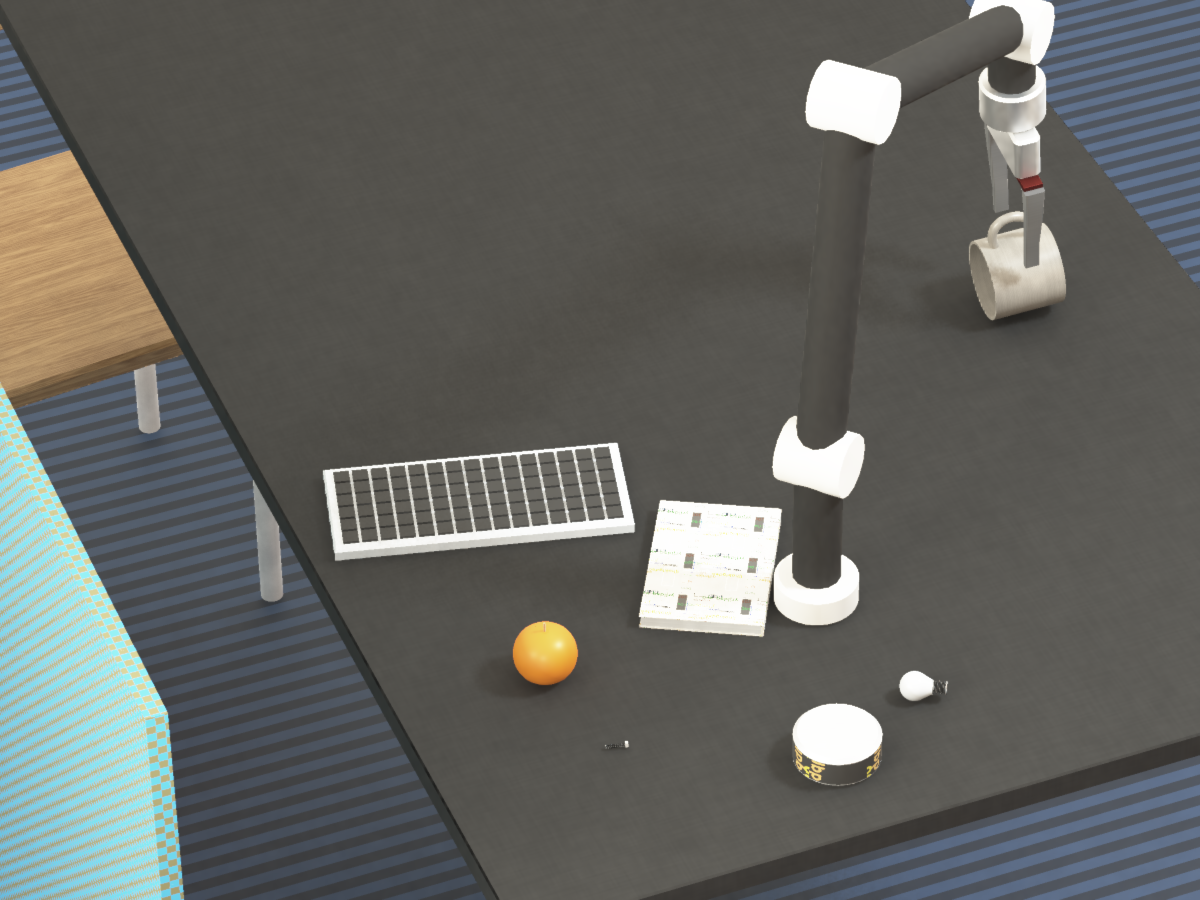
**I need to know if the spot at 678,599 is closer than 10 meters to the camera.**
Yes

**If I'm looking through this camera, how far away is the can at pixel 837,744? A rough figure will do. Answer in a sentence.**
Looking through the camera, the can at pixel 837,744 is about 4.9 meters away.

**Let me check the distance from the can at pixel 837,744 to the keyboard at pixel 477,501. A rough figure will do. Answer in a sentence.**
The Euclidean distance from the can at pixel 837,744 to the keyboard at pixel 477,501 measures 0.5 meters.

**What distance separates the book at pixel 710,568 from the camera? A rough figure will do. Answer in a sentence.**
Seen from the camera, the book at pixel 710,568 lies at a depth of 5.2 meters.

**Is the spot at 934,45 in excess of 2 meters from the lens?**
Yes

